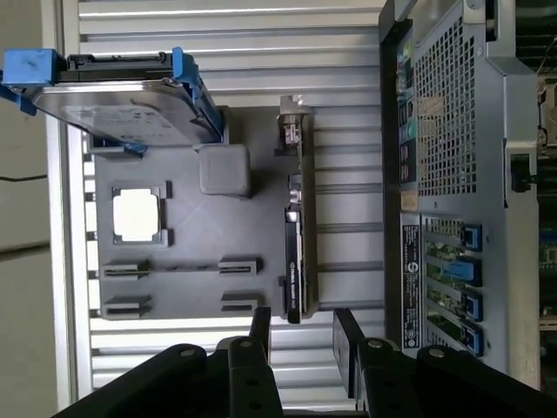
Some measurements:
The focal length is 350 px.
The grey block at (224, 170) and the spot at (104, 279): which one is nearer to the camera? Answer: grey block at (224, 170)
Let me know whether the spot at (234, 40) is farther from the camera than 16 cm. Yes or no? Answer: yes
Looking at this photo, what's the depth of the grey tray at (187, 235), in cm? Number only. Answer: 33.8
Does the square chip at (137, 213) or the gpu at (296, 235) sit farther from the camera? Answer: square chip
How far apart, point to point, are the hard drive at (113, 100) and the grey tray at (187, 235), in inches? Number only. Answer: 6.3
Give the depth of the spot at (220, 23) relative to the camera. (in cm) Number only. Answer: 34.3
